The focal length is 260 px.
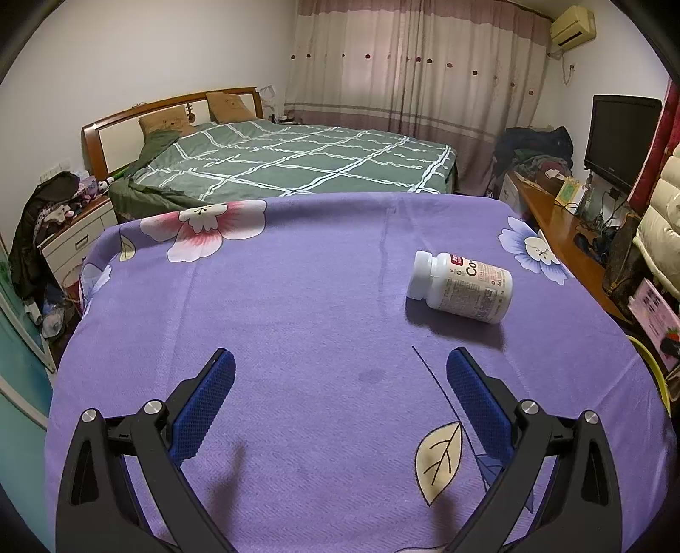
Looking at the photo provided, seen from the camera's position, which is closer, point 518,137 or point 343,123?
point 518,137

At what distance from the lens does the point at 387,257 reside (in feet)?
0.860

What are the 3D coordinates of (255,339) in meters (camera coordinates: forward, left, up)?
(0.180, 0.059, -0.043)

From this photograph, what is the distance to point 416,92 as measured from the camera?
7.179 feet

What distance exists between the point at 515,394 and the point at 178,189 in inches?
47.54

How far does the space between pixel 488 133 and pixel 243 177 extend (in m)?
2.536

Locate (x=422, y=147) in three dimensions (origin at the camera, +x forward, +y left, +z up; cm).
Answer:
(161.1, -60.0, 93.4)

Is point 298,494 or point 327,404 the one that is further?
point 327,404

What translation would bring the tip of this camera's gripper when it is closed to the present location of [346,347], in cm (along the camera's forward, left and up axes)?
(4.9, -0.6, -1.2)

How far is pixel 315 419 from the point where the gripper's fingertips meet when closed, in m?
0.049

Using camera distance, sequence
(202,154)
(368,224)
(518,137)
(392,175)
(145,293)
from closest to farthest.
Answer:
(145,293) → (368,224) → (392,175) → (202,154) → (518,137)

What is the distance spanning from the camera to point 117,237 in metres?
0.249

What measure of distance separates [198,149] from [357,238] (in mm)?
1715

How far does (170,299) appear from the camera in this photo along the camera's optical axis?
0.201 m

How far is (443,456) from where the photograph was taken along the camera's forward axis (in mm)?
118

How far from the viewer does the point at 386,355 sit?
6.89 inches

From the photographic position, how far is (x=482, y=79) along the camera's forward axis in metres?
1.783

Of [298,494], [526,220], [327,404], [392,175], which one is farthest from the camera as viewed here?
[526,220]

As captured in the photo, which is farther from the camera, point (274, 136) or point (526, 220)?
point (274, 136)

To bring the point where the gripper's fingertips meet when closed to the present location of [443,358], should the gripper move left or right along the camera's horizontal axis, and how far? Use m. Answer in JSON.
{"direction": "right", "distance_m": 0.076}

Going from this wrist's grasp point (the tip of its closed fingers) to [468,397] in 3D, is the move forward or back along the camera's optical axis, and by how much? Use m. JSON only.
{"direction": "back", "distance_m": 0.045}

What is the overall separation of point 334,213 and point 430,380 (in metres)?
0.219

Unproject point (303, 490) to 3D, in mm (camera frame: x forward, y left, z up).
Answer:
(104, 18, -110)

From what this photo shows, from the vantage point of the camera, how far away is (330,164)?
111.7 cm

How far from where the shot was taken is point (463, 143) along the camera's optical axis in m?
2.262

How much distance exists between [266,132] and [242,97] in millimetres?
762

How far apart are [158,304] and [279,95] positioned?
3386 mm
